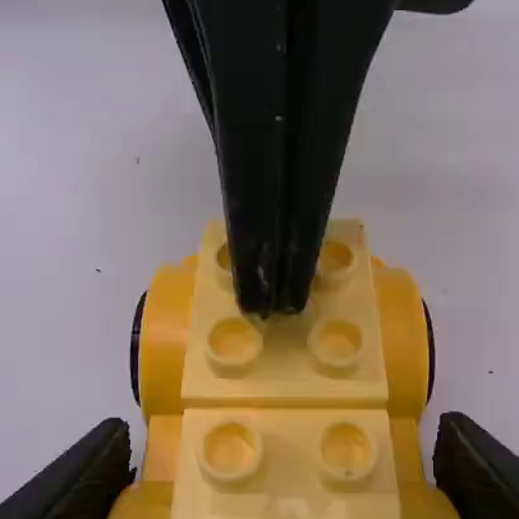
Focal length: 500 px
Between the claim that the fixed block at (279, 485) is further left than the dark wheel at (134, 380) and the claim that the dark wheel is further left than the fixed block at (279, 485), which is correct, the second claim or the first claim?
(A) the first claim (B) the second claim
(B) the second claim

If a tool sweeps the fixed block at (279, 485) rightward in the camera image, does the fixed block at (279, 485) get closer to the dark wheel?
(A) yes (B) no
(B) no

